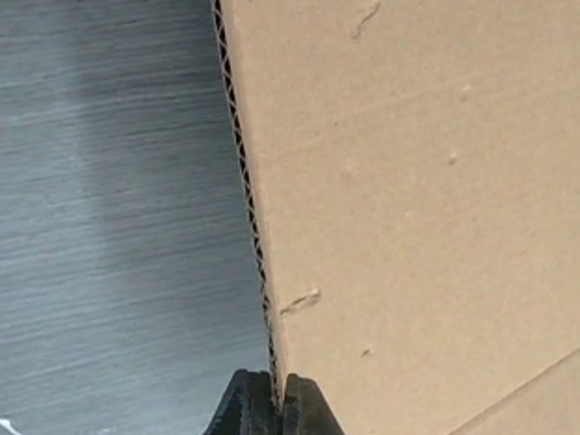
The depth of point (473, 365) is 24.6 cm.
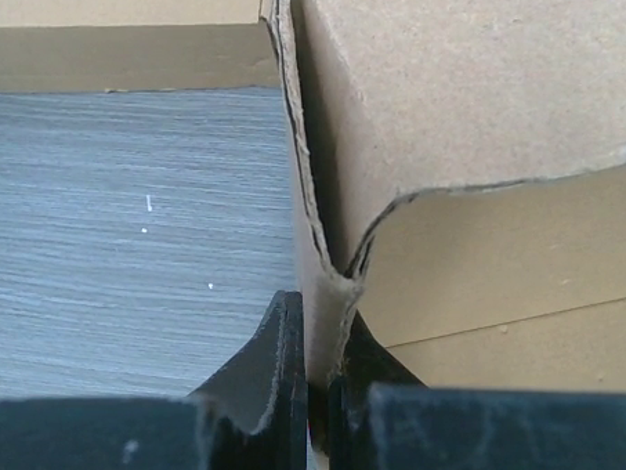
The depth of point (228, 250) is 32.2 cm.
